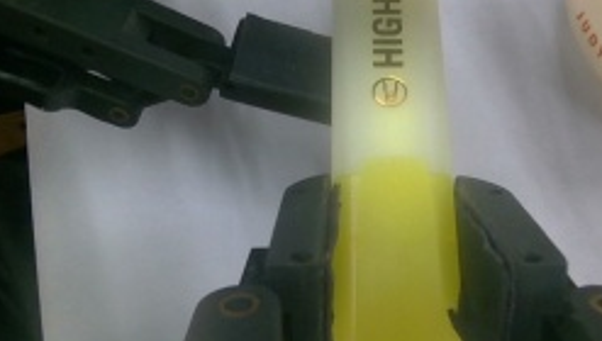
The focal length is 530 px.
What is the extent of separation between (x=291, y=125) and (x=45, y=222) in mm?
90

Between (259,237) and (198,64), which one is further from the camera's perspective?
(259,237)

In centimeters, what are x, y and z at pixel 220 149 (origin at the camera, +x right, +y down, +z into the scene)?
(-2.6, -0.7, 17.6)

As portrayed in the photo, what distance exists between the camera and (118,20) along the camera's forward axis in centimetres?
12.7

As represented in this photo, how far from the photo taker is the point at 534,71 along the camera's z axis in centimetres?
15.5

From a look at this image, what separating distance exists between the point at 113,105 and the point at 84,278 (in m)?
0.065

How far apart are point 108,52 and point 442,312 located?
93 millimetres

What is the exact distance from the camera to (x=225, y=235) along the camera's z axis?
0.166 meters

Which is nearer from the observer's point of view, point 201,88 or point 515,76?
point 201,88

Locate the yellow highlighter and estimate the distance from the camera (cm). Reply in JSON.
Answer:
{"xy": [396, 188], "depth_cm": 8.3}

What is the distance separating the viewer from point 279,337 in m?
0.061

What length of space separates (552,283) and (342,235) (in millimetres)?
31

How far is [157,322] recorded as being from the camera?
163 millimetres

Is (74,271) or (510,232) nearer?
(510,232)

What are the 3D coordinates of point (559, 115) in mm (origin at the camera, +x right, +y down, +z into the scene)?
(75, -16, 149)

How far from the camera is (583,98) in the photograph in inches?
5.83

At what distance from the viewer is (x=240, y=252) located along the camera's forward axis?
6.41 inches

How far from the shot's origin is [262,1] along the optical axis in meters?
0.189
